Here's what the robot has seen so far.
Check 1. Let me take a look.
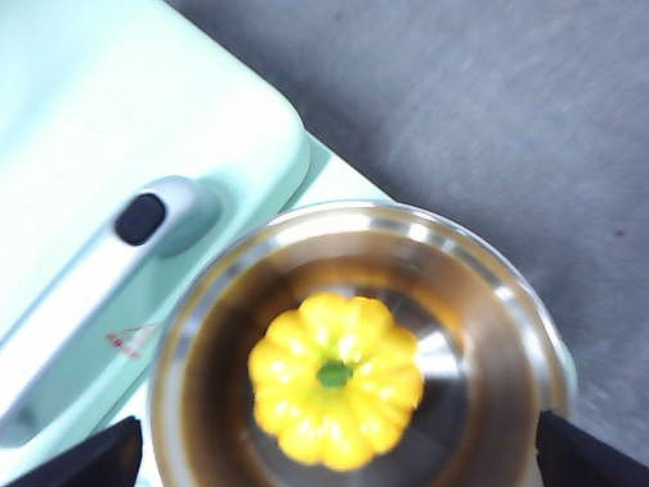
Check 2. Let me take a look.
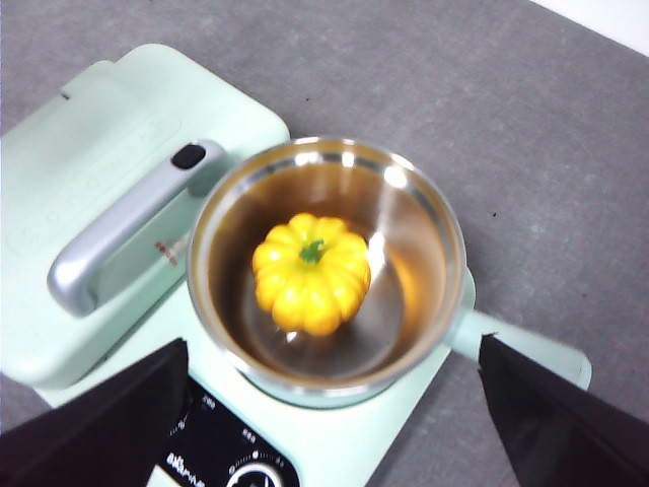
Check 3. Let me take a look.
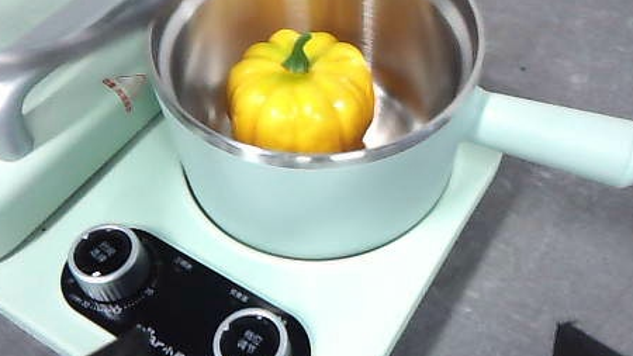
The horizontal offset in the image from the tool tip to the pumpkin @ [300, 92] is 1.0 inches to the left.
